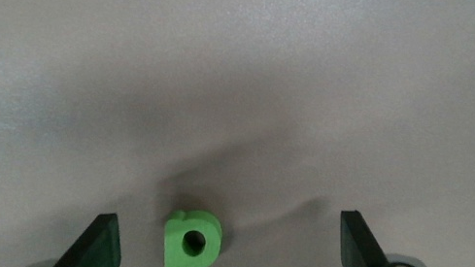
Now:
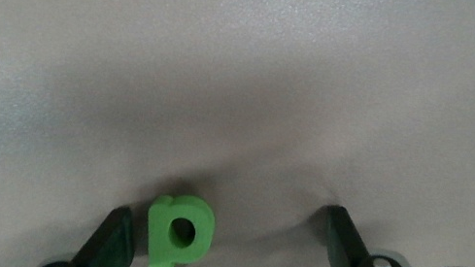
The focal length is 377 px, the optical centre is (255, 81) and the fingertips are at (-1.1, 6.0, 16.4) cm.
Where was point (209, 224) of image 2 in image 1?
[218, 235]
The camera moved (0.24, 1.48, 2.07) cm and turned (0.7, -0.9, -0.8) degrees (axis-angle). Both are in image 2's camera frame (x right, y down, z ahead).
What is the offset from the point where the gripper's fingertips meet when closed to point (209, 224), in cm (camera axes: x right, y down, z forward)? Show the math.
Same point in image 1: (218, 235)
Lens distortion: small
Without the rotation = (218, 235) rotated by (-0.7, 0.9, 0.8) degrees = (222, 240)
Shift in y = 240 - 224 = 16 px
Pixels from centre = 240 - 81 = 159 px
Depth = (focal length * move down - pixels from centre * move ahead) / shift = (377 * 1.48 - 159 * 2.07) / 16 = (557.96 - 329.13) / 16 = 228.83 / 16 = 14.3 cm
Right of the camera = (x - centre x) * depth / focal length = (209 - 255) * 14.3 / 377 = -1.7 cm
Down from the camera = (y - centre y) * depth / focal length = (224 - 81) * 14.3 / 377 = 5.4 cm
Offset = (right, down, depth) - fingertips = (-1.7, 5.4, 14.3) - (-1.1, 6.0, 16.4) = (-0.6, -0.6, -2.1) cm
Between the fingers? yes
